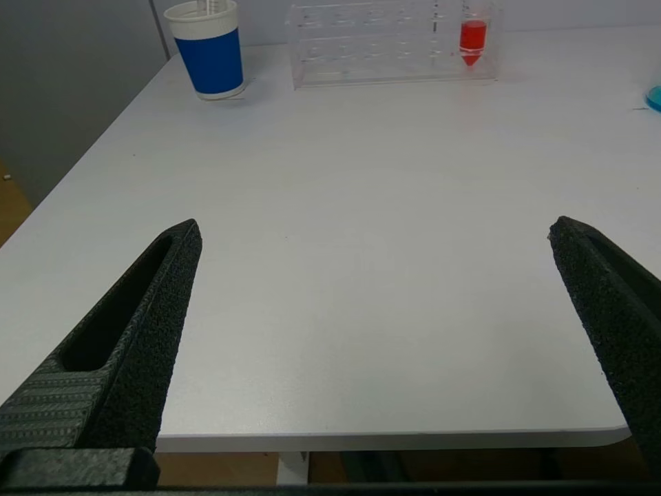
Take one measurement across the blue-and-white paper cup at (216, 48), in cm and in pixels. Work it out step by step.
Physical size ≈ 6.6 cm
Endpoints: (180, 52), (239, 47)
Apparent size = sqrt((239 - 180)^2 + (52 - 47)^2) = 59 px
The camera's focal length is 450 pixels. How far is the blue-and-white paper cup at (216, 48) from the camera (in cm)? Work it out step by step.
Depth = focal length * physical size / apparent size = 450 * 6.6 / 59 = 50.3 cm
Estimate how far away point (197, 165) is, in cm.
42.8
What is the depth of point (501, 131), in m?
0.44
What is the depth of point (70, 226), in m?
0.37
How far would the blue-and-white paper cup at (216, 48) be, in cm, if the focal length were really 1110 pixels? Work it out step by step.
Depth = focal length * physical size / apparent size = 1110 * 6.6 / 59 = 124.2 cm
